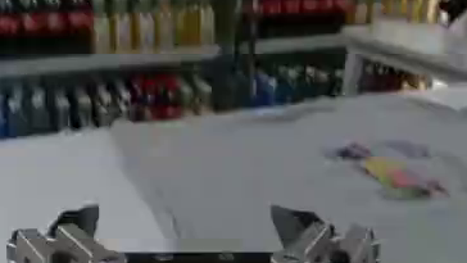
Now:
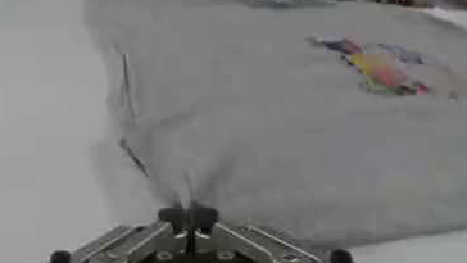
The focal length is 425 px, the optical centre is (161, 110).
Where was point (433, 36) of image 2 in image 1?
[428, 123]
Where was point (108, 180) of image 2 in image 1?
out of view
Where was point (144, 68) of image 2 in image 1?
[186, 214]
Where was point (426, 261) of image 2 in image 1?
out of view
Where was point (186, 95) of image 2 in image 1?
[230, 238]
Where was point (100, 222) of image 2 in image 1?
out of view
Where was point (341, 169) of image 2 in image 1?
out of view
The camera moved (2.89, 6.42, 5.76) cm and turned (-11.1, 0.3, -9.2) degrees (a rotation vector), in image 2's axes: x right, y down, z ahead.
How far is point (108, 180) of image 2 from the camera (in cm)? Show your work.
In image 1: out of view, so can't triangulate
Estimated depth ≈ 26.6 cm
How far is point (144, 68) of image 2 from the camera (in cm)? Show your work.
In image 1: (186, 214)
Lens distortion: small
Without the rotation = (186, 214) rotated by (11.1, -0.3, 9.2) degrees = (173, 132)
Disparity in y = 132 − 68 = 64 px
Pixels from centre = 132 − 110 = 22 px
Depth = (focal length × move down − pixels from centre × move ahead) ÷ disparity = (425 × 6.42 − 22 × 5.76) ÷ 64 = (2728.5 − 126.72) ÷ 64 = 2601.78 ÷ 64 = 40.7 cm
